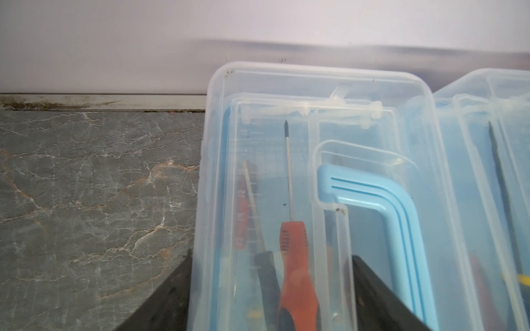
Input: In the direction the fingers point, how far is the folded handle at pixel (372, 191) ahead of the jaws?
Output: Looks like 2.2 cm.
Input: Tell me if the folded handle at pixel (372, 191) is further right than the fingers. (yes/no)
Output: Yes.
